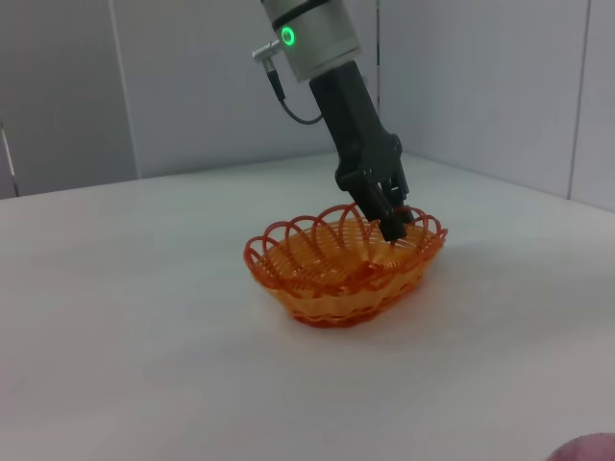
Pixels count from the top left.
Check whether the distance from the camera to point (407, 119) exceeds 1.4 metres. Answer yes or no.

No

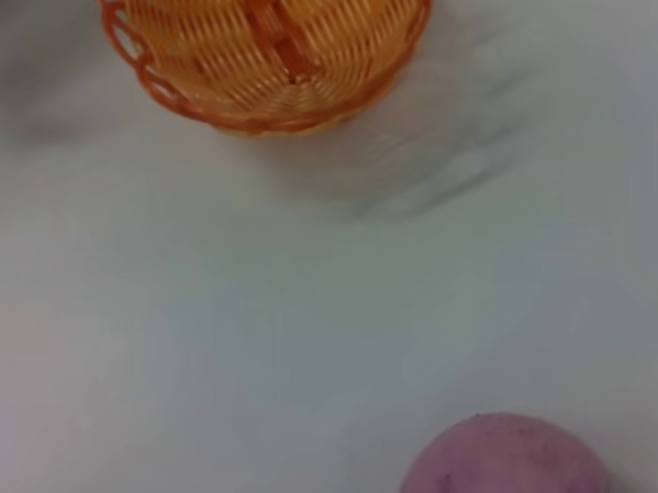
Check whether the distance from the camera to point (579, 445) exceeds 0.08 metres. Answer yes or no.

Yes

